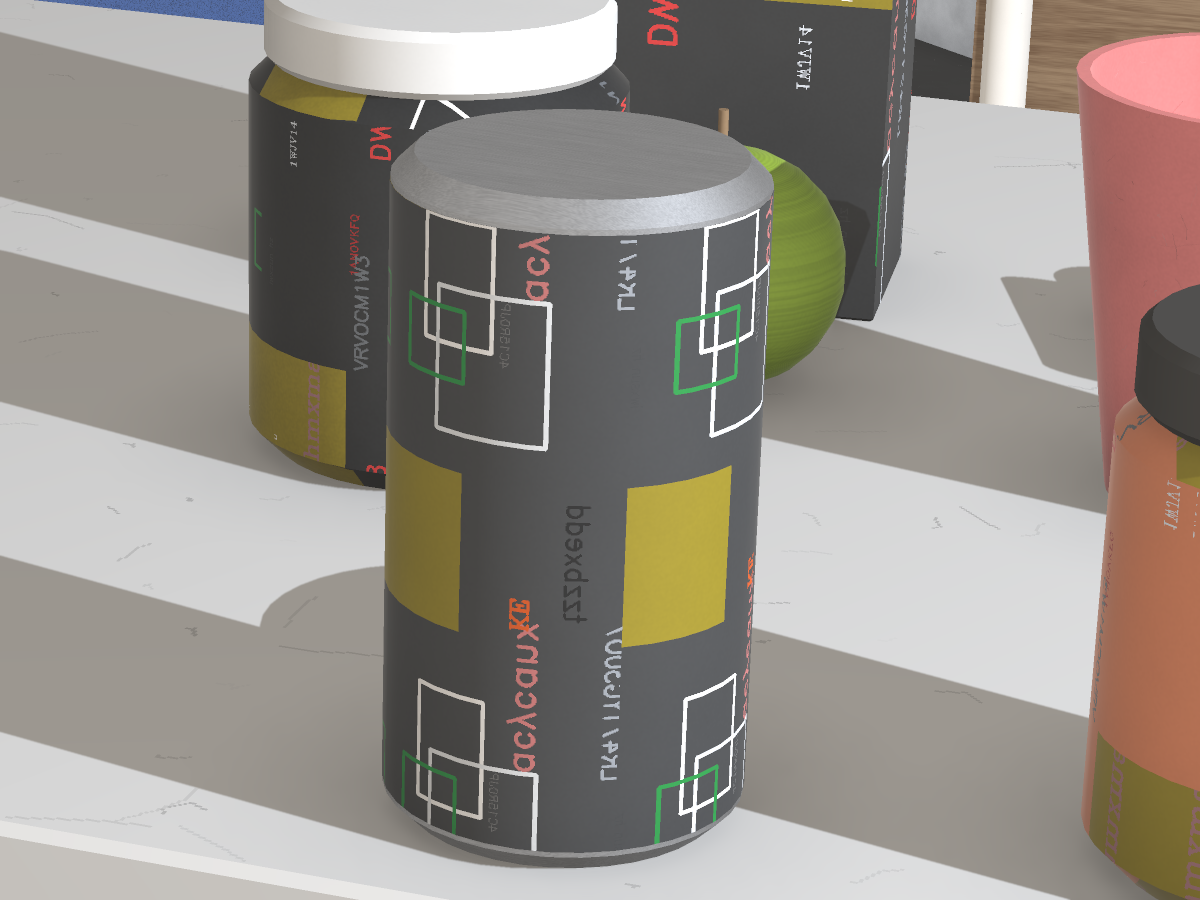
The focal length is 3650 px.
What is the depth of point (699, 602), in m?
0.628
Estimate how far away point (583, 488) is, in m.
0.612
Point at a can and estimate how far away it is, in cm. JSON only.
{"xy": [572, 481], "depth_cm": 61.1}
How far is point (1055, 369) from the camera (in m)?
0.908
